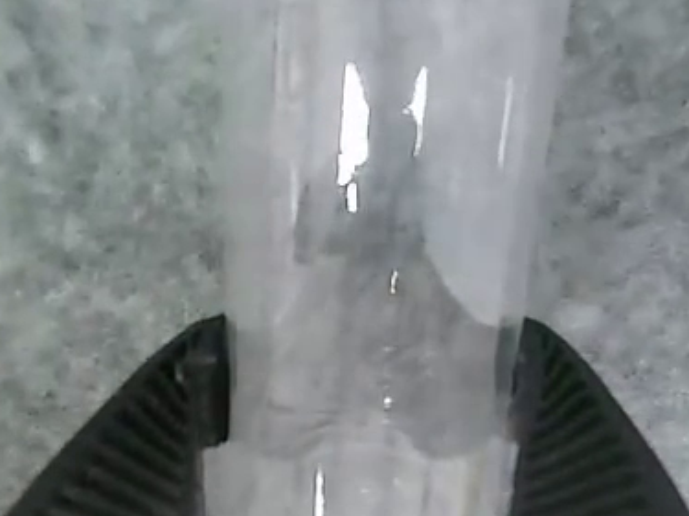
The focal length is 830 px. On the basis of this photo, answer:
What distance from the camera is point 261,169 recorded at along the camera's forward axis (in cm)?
12.3

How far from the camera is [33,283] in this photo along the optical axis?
13.7cm

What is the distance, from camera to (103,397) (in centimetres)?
14.5

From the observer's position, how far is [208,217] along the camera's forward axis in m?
0.135

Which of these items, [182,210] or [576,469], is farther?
[182,210]

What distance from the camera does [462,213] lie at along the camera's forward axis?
123 millimetres

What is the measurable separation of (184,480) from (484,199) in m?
0.058

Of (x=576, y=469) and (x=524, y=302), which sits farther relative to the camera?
(x=524, y=302)

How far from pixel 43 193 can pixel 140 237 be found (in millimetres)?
16

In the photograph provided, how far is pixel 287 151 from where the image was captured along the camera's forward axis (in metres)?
0.120

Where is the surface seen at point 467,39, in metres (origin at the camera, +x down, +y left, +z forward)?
(-0.031, -0.017, 0.116)

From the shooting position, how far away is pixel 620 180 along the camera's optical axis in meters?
0.139

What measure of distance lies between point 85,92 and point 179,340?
1.59 inches

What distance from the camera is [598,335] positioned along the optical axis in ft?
0.485

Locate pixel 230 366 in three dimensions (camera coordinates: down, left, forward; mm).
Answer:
(16, 17, 124)

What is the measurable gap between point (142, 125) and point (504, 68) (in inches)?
2.21

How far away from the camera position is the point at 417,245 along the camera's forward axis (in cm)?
12.2

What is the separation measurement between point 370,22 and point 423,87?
12 mm

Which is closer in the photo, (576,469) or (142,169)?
(576,469)

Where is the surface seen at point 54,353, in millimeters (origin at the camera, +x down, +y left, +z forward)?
(16, 47, 141)

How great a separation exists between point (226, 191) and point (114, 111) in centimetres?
2.1
